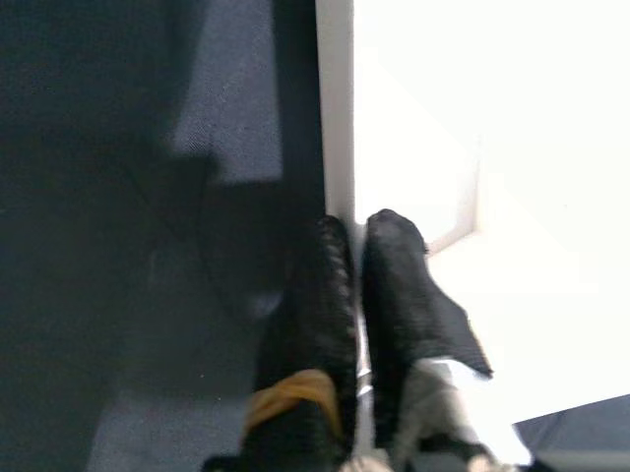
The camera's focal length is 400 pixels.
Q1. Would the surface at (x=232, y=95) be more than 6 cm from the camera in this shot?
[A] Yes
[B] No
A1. [A] Yes

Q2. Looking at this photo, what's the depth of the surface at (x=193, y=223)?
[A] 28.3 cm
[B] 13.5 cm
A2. [B] 13.5 cm

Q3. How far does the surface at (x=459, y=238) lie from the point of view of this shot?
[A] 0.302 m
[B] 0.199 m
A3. [B] 0.199 m

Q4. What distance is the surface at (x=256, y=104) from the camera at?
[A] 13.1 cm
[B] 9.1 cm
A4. [A] 13.1 cm

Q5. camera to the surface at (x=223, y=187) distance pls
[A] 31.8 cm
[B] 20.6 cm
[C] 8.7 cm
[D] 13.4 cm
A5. [D] 13.4 cm

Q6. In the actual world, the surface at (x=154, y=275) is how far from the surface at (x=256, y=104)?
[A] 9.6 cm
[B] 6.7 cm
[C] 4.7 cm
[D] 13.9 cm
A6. [B] 6.7 cm

